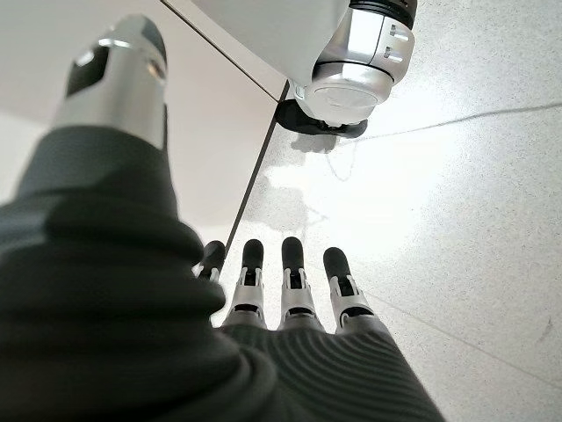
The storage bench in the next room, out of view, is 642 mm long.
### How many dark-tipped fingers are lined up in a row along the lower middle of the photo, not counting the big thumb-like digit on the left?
Four fingers

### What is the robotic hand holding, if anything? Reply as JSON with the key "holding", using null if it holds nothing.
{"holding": null}

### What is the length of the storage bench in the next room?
642 mm

### Estimate the distance that separates the pale speckled floor near 457,194 and the point at 555,91. Answer in centimeters.
roughly 22.2 cm

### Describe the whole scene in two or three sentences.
A robotic hand with silver fingers, dark tips and a ribbed dark grey covering reaches over a pale speckled floor. Near the top is a white and silver mechanical part with a black piece at its end. Bright light reflects off the floor, and a plain pale surface fills the upper left.

